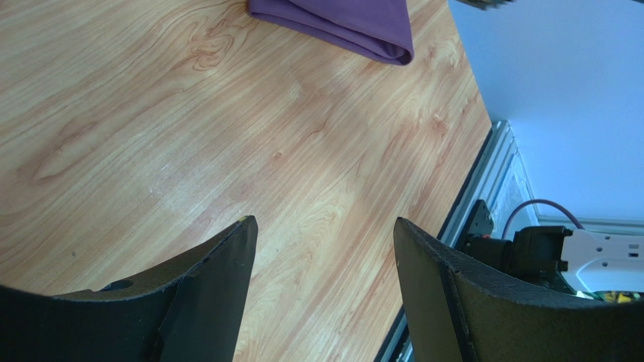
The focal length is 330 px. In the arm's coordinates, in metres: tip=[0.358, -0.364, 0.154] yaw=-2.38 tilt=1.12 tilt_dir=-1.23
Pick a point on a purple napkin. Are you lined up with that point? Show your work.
Purple napkin: at (363, 25)
Spot straight below the gripper: (211, 220)
Error right in the picture: about 0.134 m
Error up in the picture: about 0.197 m
Picture right, in the arm's axes = (cos(yaw), sin(yaw)) = (cos(-2.38), sin(-2.38)) = (-0.724, -0.690)
Picture up, in the arm's axes = (-sin(yaw), cos(yaw)) = (0.690, -0.724)
Move = error right * picture right + error up * picture up = 0.134 * (-0.724, -0.690) + 0.197 * (0.690, -0.724) = (0.039, -0.235) m
New position = tip + move = (0.358, -0.364) + (0.039, -0.235) = (0.397, -0.599) m
Length of the move = sqrt(0.039^2 + (-0.235)^2) = 0.238 m
Lined up (within 0.02 m)? 0.238 >= 0.02, so no
